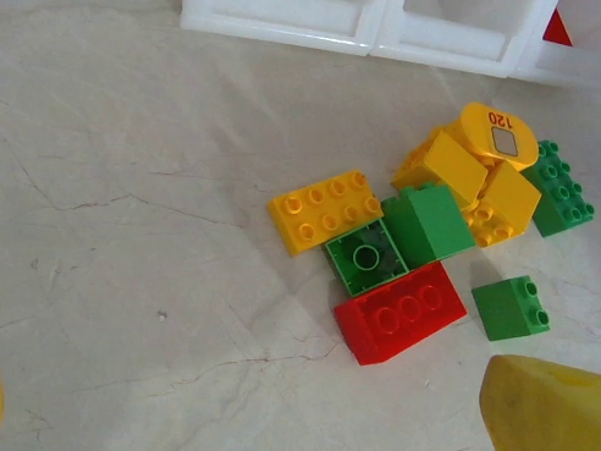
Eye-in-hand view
### In a NumPy image array indexed as img[row, col] with row 0 at the top, is the row index of the yellow two-by-four brick seen at [309, 215] larger than that of the small green brick seen at [509, 309]?
No

### Scanning the picture left to right like English text, which would you reach first, the small green brick seen at [509, 309] or the yellow two-by-four brick seen at [309, 215]?
The yellow two-by-four brick

### Sliding the small green brick seen at [509, 309] toward the yellow two-by-four brick seen at [309, 215]? Push it left or right, as the camera sees it?
Left

### If this photo were rotated 180 degrees, which would then sit nearer the top edge, the yellow two-by-four brick seen at [309, 215] or the small green brick seen at [509, 309]?
The small green brick

